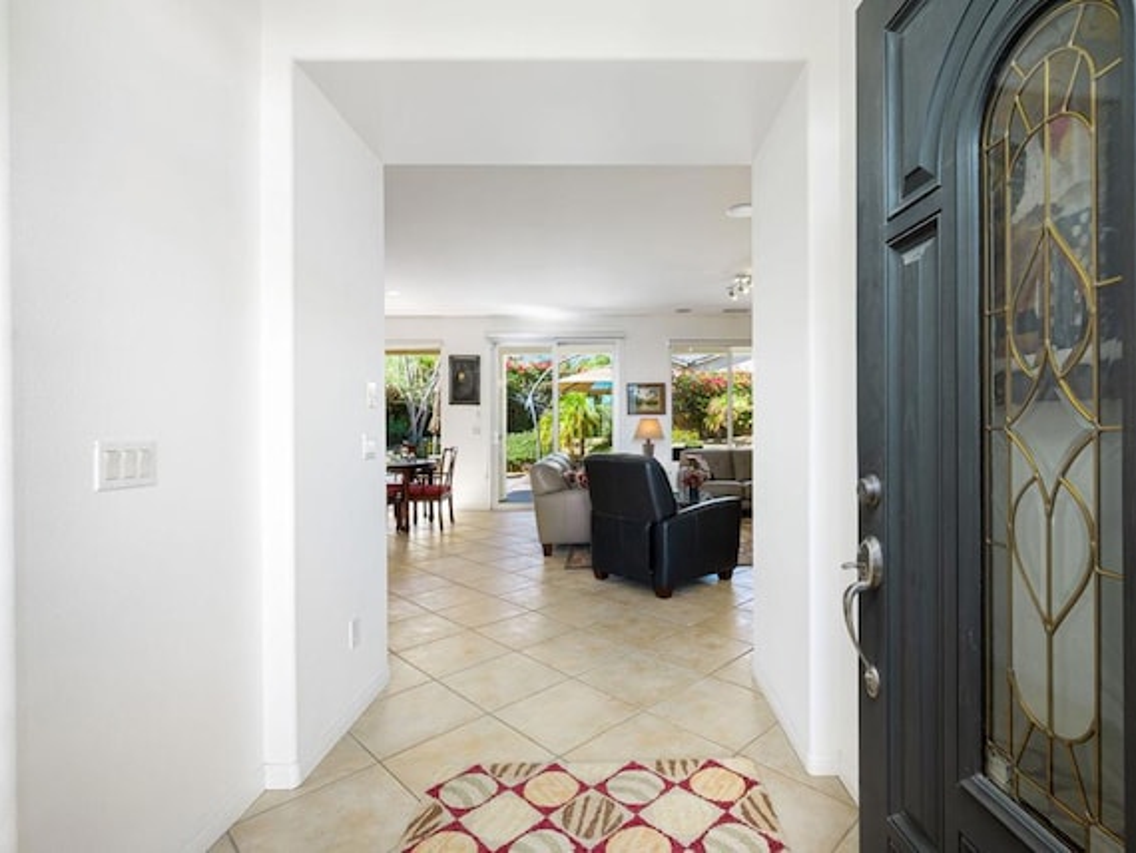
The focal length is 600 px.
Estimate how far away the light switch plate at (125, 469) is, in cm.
141.6
